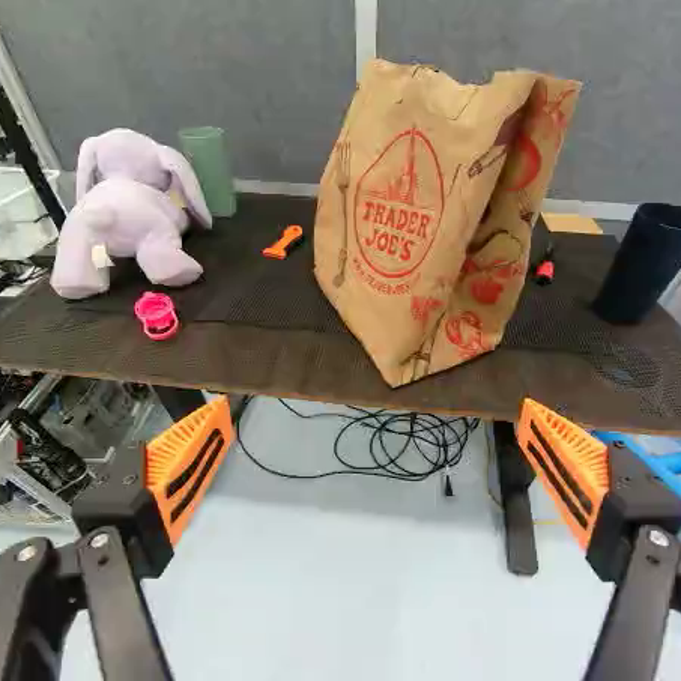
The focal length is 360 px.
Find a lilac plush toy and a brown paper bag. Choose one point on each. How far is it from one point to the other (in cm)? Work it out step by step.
Lilac plush toy: at (128, 215), depth: about 55.4 cm
Brown paper bag: at (409, 223), depth: about 44.9 cm
Difference in the image plane: about 43.2 cm
Depth difference = 55.4 - 44.9 = 10.5 cm
Distance = sqrt(difference in the image plane^2 + depth difference^2) = sqrt(43.2^2 + 10.5^2) = 44.5 cm
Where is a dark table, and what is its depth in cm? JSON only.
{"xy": [242, 313], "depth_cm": 56.7}
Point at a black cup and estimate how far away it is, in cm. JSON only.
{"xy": [645, 263], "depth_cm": 48.8}
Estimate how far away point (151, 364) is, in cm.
48.4
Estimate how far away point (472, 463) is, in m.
1.064
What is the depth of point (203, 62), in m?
0.803
